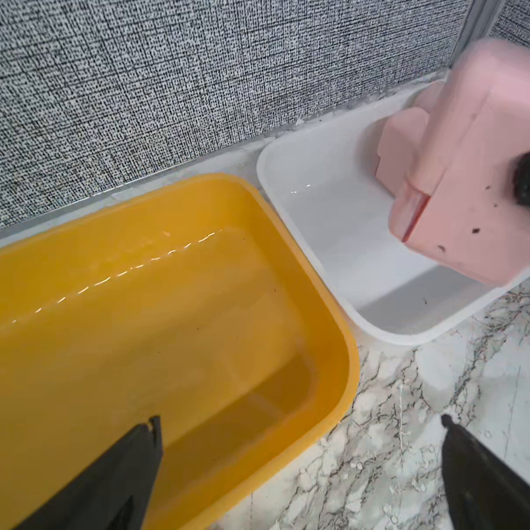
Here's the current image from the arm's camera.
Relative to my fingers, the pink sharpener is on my right.
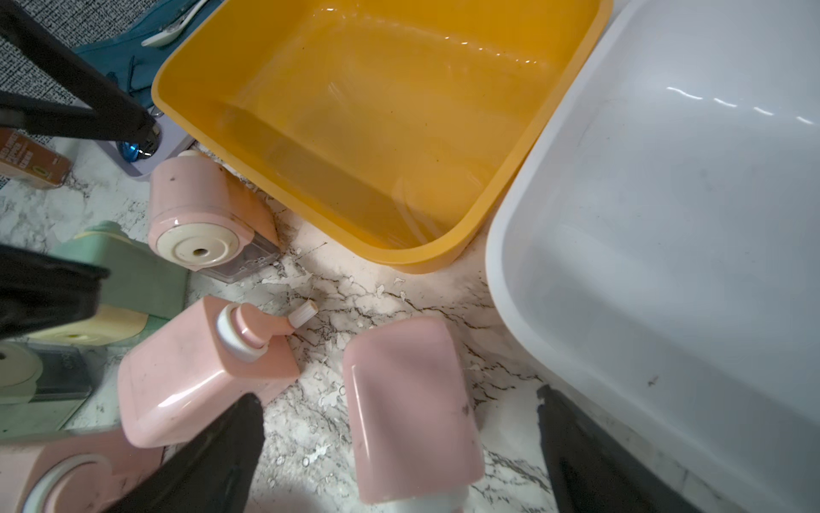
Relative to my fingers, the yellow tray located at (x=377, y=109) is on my left.
